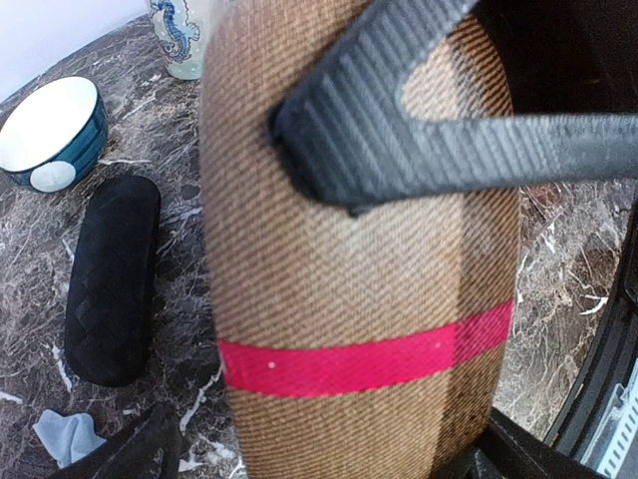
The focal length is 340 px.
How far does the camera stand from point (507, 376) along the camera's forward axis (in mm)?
233

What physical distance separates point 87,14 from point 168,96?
0.246 metres

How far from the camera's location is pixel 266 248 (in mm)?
49

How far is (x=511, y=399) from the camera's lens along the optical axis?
0.225 m

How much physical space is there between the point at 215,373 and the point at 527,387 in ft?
0.820

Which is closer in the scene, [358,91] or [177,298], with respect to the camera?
[358,91]

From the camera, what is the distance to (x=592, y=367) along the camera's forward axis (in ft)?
0.781

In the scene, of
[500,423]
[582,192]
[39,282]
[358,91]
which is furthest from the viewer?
[582,192]

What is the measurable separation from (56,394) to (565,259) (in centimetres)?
47.6

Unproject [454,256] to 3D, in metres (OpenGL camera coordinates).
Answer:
(0.023, -0.003, -0.051)

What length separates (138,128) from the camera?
0.983 feet

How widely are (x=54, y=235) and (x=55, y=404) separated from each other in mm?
145

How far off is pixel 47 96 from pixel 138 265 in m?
0.206

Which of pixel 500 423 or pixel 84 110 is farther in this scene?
pixel 84 110

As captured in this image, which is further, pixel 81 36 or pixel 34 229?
pixel 81 36

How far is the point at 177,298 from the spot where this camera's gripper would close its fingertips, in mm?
177

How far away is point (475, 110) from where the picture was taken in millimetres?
45

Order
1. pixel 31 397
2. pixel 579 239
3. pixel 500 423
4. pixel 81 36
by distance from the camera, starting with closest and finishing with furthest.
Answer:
pixel 500 423 → pixel 31 397 → pixel 579 239 → pixel 81 36

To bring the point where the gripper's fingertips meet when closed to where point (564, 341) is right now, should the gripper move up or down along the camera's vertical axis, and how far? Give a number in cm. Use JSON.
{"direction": "down", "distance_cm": 4.0}

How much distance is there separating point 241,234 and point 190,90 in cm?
34.1

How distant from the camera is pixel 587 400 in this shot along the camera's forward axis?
8.82 inches

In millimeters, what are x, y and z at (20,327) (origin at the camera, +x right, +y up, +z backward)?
(-244, -73, -208)

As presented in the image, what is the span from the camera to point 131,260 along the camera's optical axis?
21.2cm

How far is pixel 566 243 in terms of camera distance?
0.293 metres

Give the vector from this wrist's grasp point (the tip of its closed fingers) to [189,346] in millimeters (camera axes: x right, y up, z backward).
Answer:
(-88, -21, -132)

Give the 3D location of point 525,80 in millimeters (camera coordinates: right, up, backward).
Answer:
(51, 38, -64)

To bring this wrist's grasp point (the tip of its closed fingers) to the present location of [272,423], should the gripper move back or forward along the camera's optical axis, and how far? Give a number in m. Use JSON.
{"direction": "back", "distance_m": 0.037}
